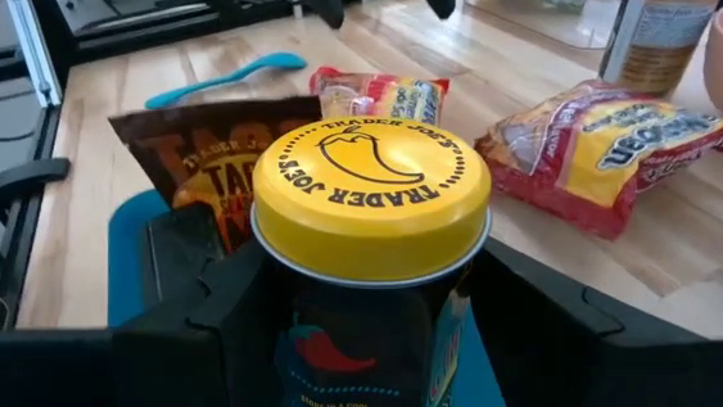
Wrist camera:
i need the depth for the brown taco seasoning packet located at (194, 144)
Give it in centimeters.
15.9 centimeters
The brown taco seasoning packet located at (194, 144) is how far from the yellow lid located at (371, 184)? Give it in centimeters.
10.3 centimeters
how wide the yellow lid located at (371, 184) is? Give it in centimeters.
4.3 centimeters
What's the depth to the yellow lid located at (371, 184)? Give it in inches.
3.0 inches
